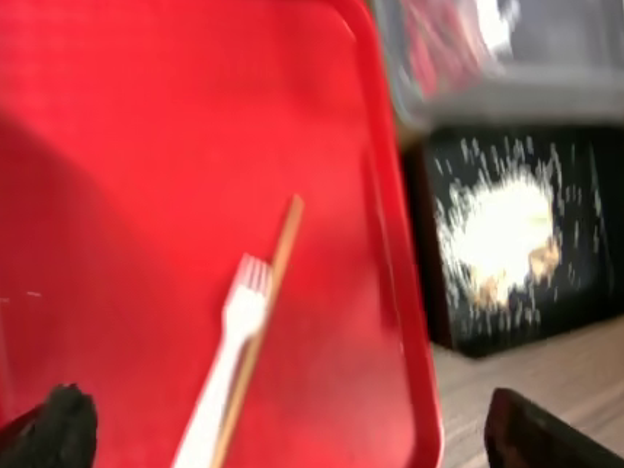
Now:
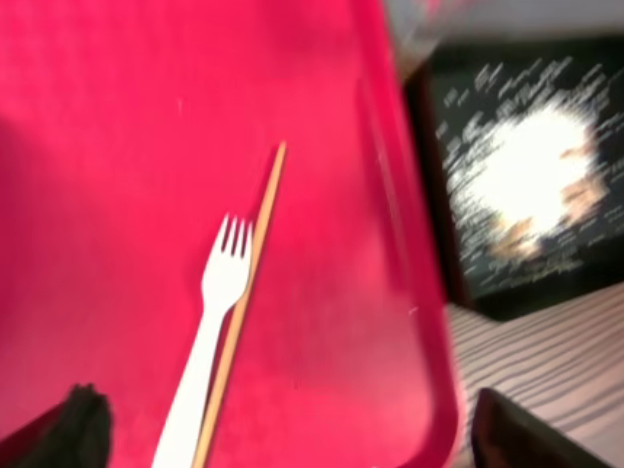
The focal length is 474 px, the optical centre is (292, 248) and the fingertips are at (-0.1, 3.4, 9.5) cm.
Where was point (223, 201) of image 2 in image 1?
[242, 243]
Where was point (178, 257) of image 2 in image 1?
[202, 290]
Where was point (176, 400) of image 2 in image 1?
[195, 417]
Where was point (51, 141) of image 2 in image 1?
[103, 181]
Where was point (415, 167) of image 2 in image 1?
[408, 223]
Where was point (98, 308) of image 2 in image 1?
[132, 332]
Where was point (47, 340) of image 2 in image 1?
[86, 358]
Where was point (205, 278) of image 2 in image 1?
[227, 309]
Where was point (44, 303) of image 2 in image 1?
[86, 324]
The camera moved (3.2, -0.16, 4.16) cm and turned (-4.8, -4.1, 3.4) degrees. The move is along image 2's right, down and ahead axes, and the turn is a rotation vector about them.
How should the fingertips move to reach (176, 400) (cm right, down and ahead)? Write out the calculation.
In image 1: (195, 417)
Lens distortion: small
Without the rotation = (195, 417) rotated by (4.8, 4.1, -3.4) degrees = (241, 376)
Disparity in x = 241 - 176 = 65 px
Pixels from centre = 241 - 292 = -51 px
Depth = (focal length * move right - pixels from centre * move ahead) / disparity = (474 * 3.2 - (-51) * 4.16) / 65 = (1516.8 - (-212.16)) / 65 = 1728.96 / 65 = 26.6 cm
Right of the camera = (x - centre x) * depth / focal length = (176 - 292) * 26.6 / 474 = -6.5 cm
Down from the camera = (y - centre y) * depth / focal length = (400 - 248) * 26.6 / 474 = 8.5 cm
From the fingertips = (right, down, depth) - fingertips = (-6.5, 8.5, 26.6) - (-0.1, 3.4, 9.5) = (-6.4, 5.1, 17.1) cm
Would the fingertips close on that exact spot? no
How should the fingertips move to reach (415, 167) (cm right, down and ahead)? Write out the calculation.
In image 1: (408, 223)
Lens distortion: small
Without the rotation = (408, 223) rotated by (4.8, 4.1, -3.4) degrees = (443, 174)
Disparity in x = 443 - 415 = 28 px
Pixels from centre = 443 - 292 = 151 px
Depth = (focal length * move right - pixels from centre * move ahead) / disparity = (474 * 3.2 - 151 * 4.16) / 28 = (1516.8 - 628.16) / 28 = 888.64 / 28 = 31.7 cm
Right of the camera = (x - centre x) * depth / focal length = (415 - 292) * 31.7 / 474 = 8.2 cm
Down from the camera = (y - centre y) * depth / focal length = (167 - 248) * 31.7 / 474 = -5.4 cm
From the fingertips = (right, down, depth) - fingertips = (8.2, -5.4, 31.7) - (-0.1, 3.4, 9.5) = (8.3, -8.8, 22.2) cm
Would the fingertips close on that exact spot? no
